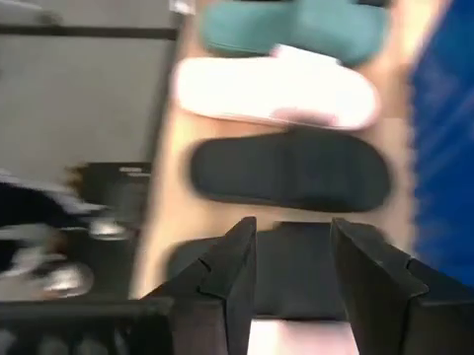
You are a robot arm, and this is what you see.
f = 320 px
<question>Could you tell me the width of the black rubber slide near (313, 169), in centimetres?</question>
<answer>9.2 centimetres</answer>
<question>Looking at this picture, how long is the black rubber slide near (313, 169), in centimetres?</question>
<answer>23.1 centimetres</answer>
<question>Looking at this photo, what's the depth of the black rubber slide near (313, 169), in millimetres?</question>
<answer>362 millimetres</answer>
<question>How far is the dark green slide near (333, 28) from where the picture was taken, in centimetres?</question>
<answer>41.4 centimetres</answer>
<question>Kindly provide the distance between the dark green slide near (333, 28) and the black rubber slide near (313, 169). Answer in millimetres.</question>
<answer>194 millimetres</answer>
